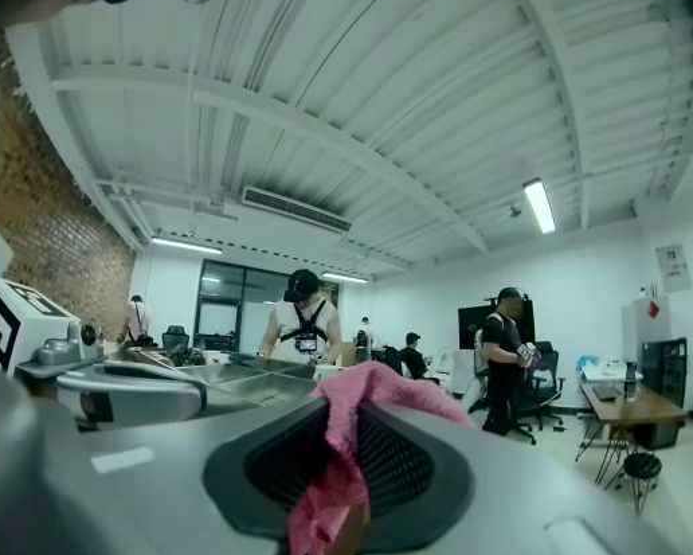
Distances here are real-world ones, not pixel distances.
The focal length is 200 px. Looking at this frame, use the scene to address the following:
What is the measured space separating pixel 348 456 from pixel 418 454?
5.0 centimetres

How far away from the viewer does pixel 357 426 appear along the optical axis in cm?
9.0

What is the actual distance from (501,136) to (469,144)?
0.383 m

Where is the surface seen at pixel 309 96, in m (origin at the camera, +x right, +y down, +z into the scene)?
(-0.336, -1.658, 1.501)

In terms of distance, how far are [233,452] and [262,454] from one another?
0.033 feet

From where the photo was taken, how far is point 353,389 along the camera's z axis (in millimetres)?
99

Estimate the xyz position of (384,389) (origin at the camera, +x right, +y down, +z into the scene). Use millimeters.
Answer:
(21, 61, 103)

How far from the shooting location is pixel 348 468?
0.269 feet

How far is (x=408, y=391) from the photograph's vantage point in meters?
0.102

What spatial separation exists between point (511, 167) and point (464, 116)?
41.01 inches

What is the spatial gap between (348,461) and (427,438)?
0.178ft

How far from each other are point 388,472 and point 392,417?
0.076 feet

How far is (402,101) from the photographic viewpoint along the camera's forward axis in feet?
5.011

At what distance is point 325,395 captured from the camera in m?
0.099

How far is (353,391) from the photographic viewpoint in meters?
0.098

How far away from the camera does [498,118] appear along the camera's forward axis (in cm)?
148.1

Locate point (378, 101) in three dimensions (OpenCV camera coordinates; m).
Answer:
(0.290, -1.635, 1.553)

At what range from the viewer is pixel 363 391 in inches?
3.90
